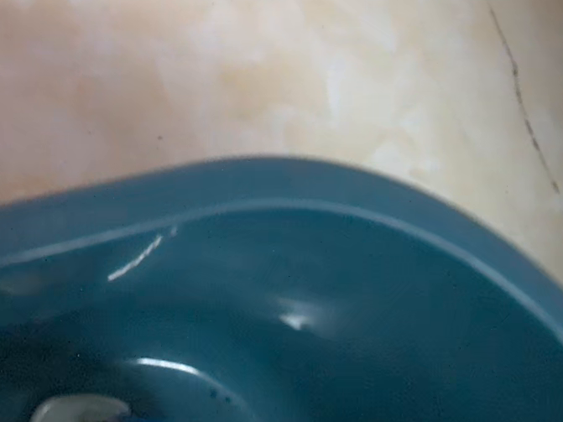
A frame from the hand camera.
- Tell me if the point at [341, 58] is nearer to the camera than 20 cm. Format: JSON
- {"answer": true}
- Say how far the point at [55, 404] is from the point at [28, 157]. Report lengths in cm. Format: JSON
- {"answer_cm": 5}
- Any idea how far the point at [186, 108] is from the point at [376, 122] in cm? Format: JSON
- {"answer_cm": 5}
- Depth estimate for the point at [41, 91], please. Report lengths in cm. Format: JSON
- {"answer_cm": 12}
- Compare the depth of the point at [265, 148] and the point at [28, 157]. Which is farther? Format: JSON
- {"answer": "point at [265, 148]"}
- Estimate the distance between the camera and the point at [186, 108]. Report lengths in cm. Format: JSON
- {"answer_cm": 14}
